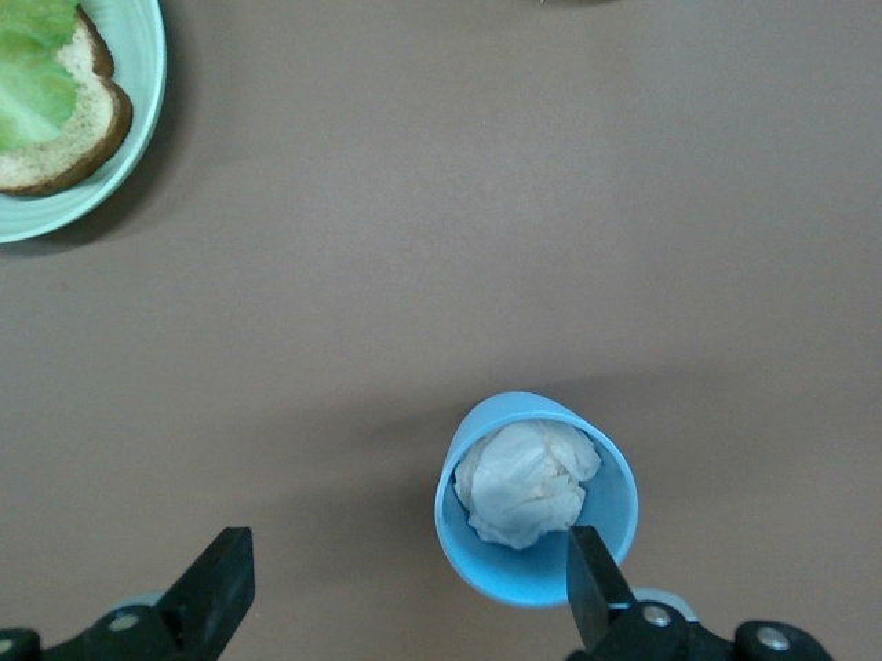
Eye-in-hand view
1. Which direction, right or left, would the blue cup at pixel (528, 577) travel in this view if relocated to the gripper's other side?
[A] left
[B] right
[A] left
2. Looking at this photo directly, which side of the picture is the green plate at pixel (130, 24) on, left or right?
[A] left
[B] right
[A] left
